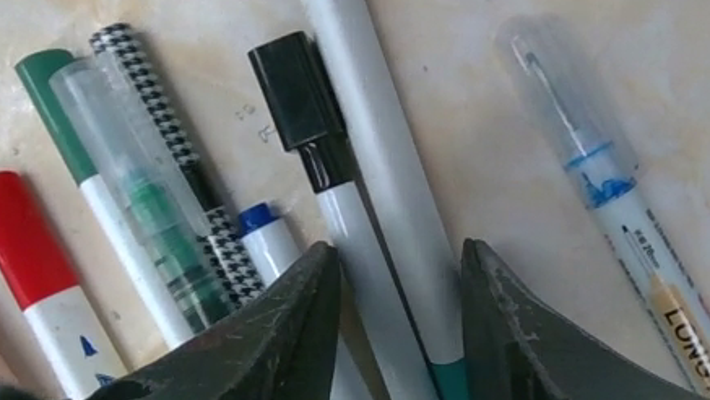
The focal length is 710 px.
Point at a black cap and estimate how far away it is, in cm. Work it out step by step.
Location: (286, 60)
Edges: (278, 40), (332, 186)
Apparent span = √((332 − 278)² + (186 − 40)²) = 156 px
True span ≈ 3.3 cm
Distance from the camera = focal length × true span / apparent span = 710 × 3.3 / 156 = 15.0 cm
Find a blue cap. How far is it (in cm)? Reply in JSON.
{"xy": [257, 215], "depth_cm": 15.1}
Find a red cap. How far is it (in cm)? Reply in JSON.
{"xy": [13, 226], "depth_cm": 15.3}
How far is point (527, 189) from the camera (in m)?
0.155
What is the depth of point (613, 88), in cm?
15.5
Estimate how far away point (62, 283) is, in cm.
15.4
